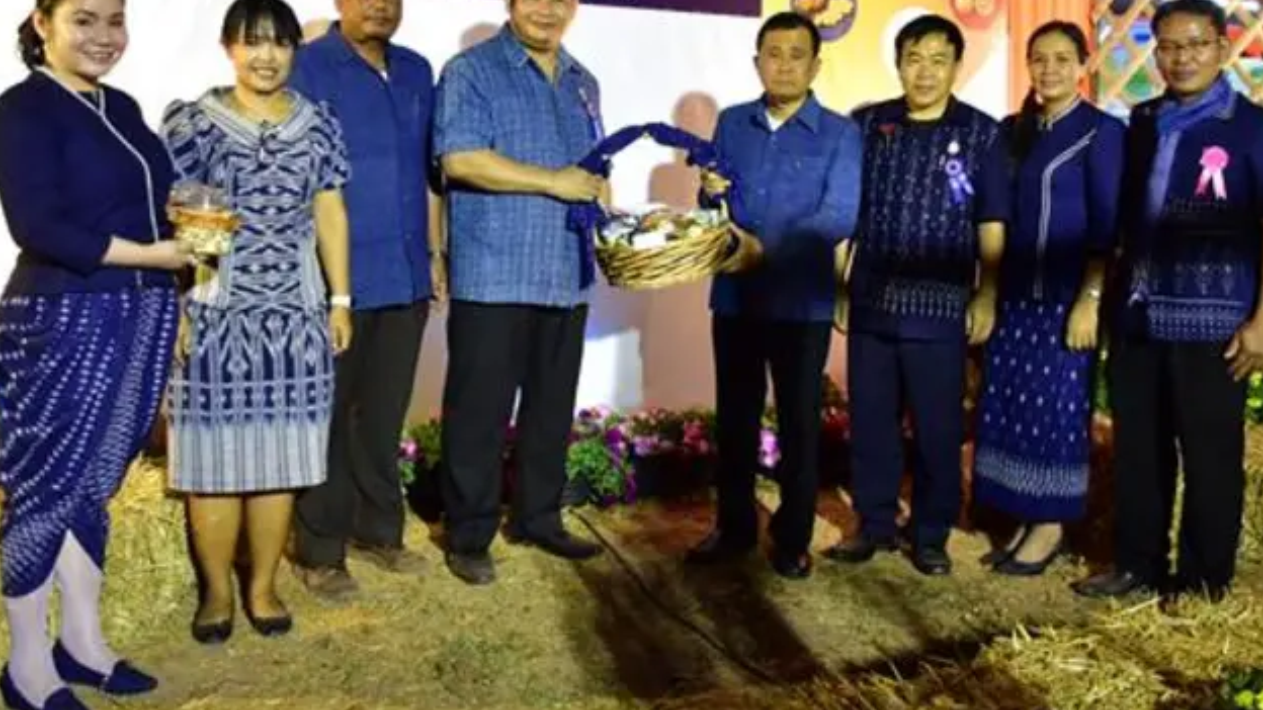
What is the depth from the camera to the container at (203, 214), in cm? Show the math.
Opposite edges: (203, 184), (203, 257)
Physical size across the line of sight ≈ 15.0 cm
Size in pixels = 257 - 184 = 73 px
Focal length ≈ 1310 px
Distance = focal length × physical size / size in pixels = 1310 × 15.0 / 73 = 269.2 cm
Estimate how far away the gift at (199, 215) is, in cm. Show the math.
Opposite edges: (202, 183), (202, 258)
Physical size across the line of sight ≈ 15.3 cm
Size in pixels = 258 - 183 = 75 px
Distance = focal length × physical size / size in pixels = 1310 × 15.3 / 75 = 267.2 cm
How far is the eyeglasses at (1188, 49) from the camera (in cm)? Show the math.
Opposite edges: (1155, 50), (1220, 51)
Physical size across the line of sight ≈ 17.6 cm
Size in pixels = √((1220 - 1155)² + (51 - 50)²) = 65 px
Distance = focal length × physical size / size in pixels = 1310 × 17.6 / 65 = 354.7 cm
